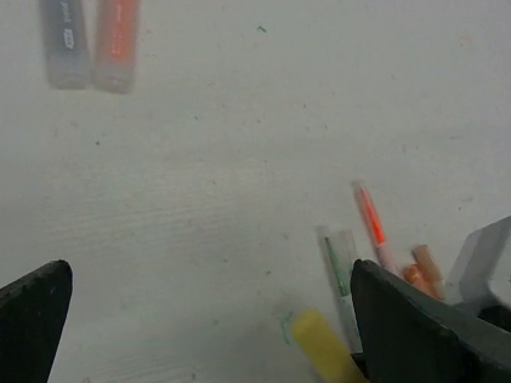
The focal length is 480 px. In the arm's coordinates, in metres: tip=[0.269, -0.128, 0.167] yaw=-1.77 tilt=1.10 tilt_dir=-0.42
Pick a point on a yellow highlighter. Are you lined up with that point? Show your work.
Yellow highlighter: at (312, 332)
Where the gripper would land if lowered straight down: (125, 278)
Gap right in the image ≈ 0.110 m
Gap up in the image ≈ -0.033 m
Image right, in the arm's axes = (cos(yaw), sin(yaw)) = (cos(-1.77), sin(-1.77)) = (-0.198, -0.980)
Image up, in the arm's axes = (-sin(yaw), cos(yaw)) = (0.980, -0.198)
Move = gap right × image right + gap up × image up = 0.110 × (-0.198, -0.980) + (-0.033) × (0.980, -0.198) = (-0.054, -0.101) m
New position = tip + move = (0.269, -0.128) + (-0.054, -0.101) = (0.215, -0.229) m
Length of the move = √((-0.054)² + (-0.101)²) = 0.115 m
Lined up (within 0.02 m)? 0.115 ≥ 0.02, so no
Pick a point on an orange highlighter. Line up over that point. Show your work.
Orange highlighter: at (115, 57)
Where the gripper would land if lowered straight down: (125, 278)
Gap right in the image ≈ -0.015 m
Gap up in the image ≈ 0.140 m
Image right, in the arm's axes = (cos(yaw), sin(yaw)) = (cos(-1.77), sin(-1.77)) = (-0.198, -0.980)
Image up, in the arm's axes = (-sin(yaw), cos(yaw)) = (0.980, -0.198)
Move = gap right × image right + gap up × image up = -0.015 × (-0.198, -0.980) + 0.140 × (0.980, -0.198) = (0.140, -0.013) m
New position = tip + move = (0.269, -0.128) + (0.140, -0.013) = (0.409, -0.141) m
Length of the move = √(0.140² + (-0.013)²) = 0.141 m
Already lined up (within 0.02 m)? 0.141 ≥ 0.02, so no
